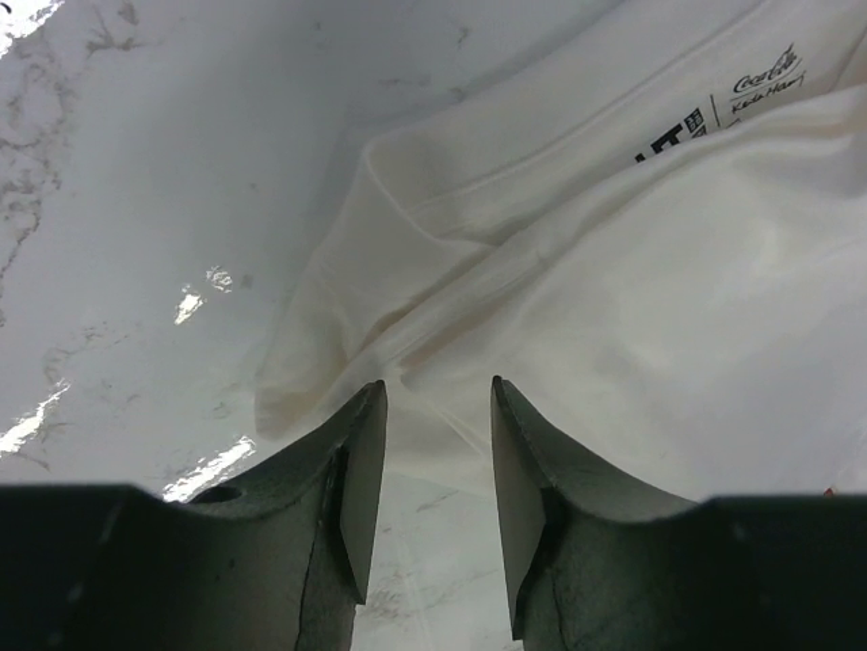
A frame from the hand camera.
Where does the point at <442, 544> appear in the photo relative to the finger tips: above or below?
Below
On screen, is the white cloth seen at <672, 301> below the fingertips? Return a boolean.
False
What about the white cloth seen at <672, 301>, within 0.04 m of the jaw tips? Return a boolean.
False
